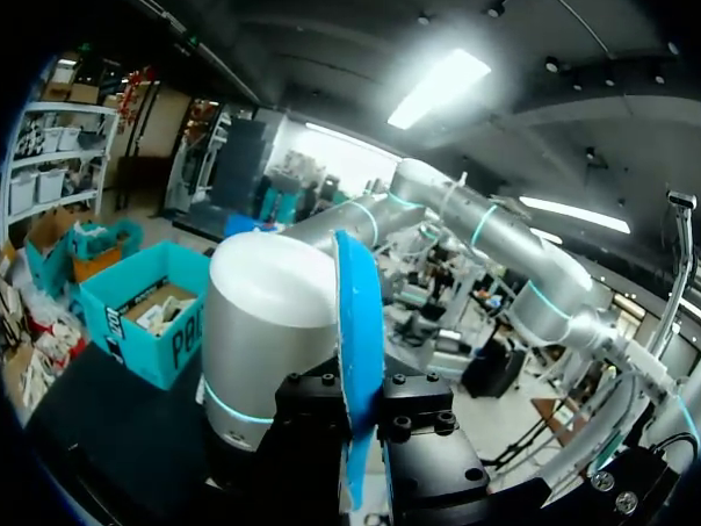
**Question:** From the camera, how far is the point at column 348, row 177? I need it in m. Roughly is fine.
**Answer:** Roughly 4.6m.

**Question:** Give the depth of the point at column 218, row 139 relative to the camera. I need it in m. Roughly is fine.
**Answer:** Roughly 3.0m.

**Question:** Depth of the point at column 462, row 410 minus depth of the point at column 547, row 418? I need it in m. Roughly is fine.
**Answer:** Roughly 0.9m.

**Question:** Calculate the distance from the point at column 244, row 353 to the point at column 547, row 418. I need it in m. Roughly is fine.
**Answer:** Roughly 1.4m.

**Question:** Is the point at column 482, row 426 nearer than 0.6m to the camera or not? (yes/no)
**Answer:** No.

